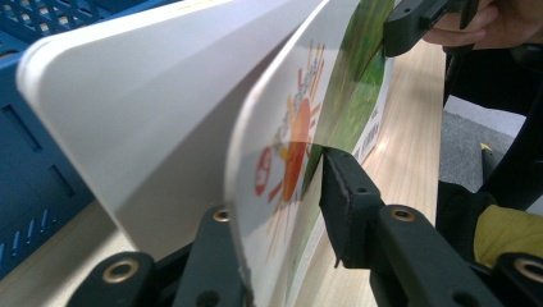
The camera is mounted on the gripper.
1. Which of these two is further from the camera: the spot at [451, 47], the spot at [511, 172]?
The spot at [511, 172]
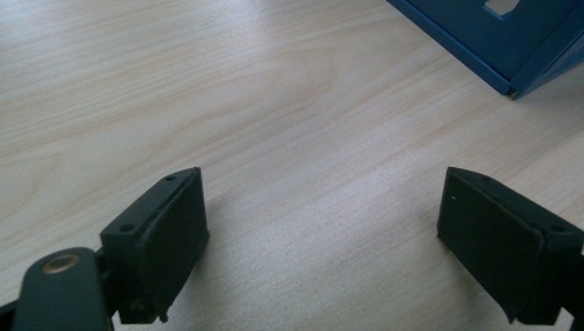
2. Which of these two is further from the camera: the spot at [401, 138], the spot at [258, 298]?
The spot at [401, 138]
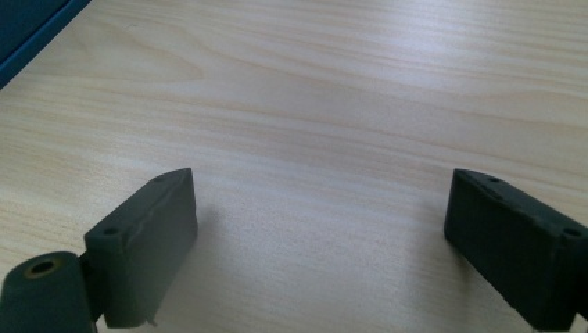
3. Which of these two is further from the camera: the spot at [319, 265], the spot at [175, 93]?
The spot at [175, 93]
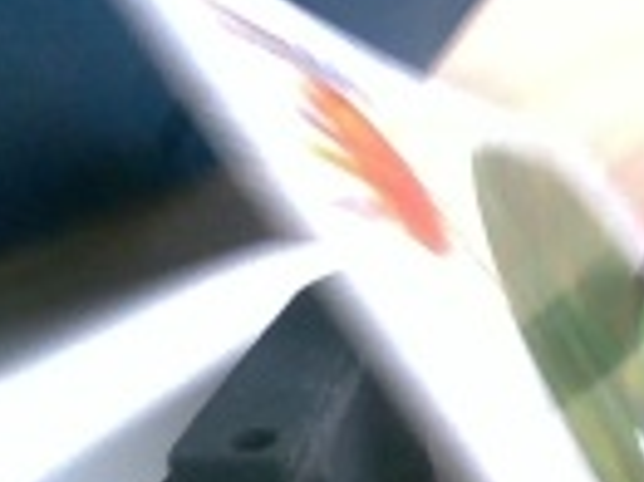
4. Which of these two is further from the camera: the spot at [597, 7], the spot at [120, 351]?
The spot at [597, 7]
